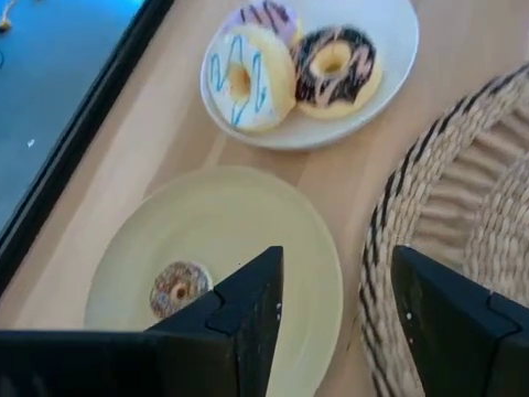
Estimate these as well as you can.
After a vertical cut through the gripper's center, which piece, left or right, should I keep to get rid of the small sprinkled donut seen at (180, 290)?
right

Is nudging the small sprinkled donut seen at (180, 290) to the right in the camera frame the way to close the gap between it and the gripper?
yes

